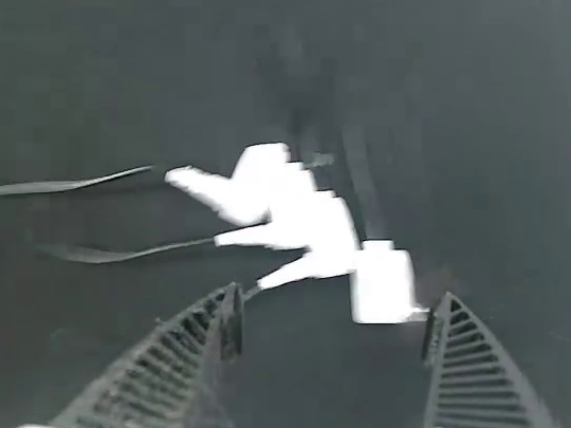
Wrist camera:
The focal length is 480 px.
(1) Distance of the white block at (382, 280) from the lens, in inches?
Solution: Approx. 12.9 inches.
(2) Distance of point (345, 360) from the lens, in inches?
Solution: Approx. 12.4 inches.
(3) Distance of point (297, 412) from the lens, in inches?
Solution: Approx. 12.0 inches.
